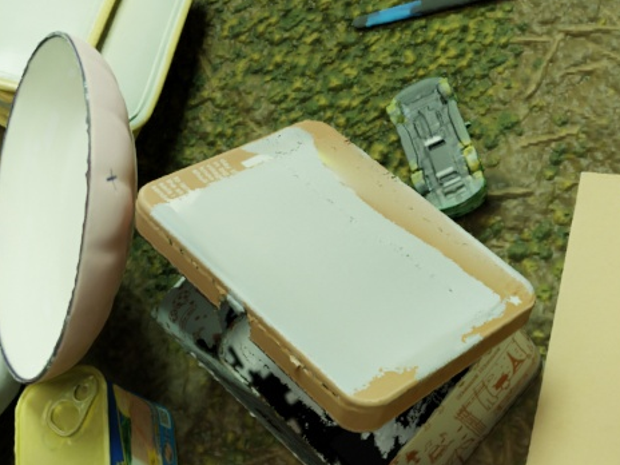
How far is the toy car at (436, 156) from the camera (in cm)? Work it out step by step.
Edge pixels: (414, 82), (461, 216)
True size ≈ 8.5 cm
Size in the image = √((461 - 414)² + (216 - 82)²) = 142 px
Focal length ≈ 1230 px
Depth = focal length · true size / size in the image = 1230 · 8.5 / 142 = 73.6 cm
